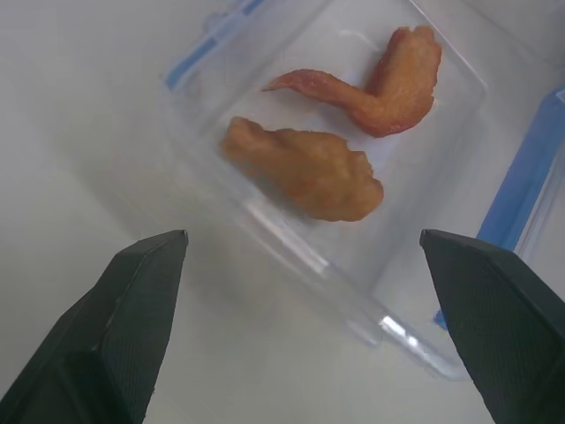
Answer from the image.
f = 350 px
Pixel 160,201 is at a depth of 0.143 m.
Pixel 307,38 is at a depth of 0.182 m.
Pixel 483,144 is at a depth of 0.202 m.
Pixel 48,128 is at a depth of 0.138 m.
Pixel 286,135 is at a depth of 0.153 m.
Pixel 462,216 is at a depth of 0.190 m.
From the lens, pixel 494,277 is about 0.069 m away.
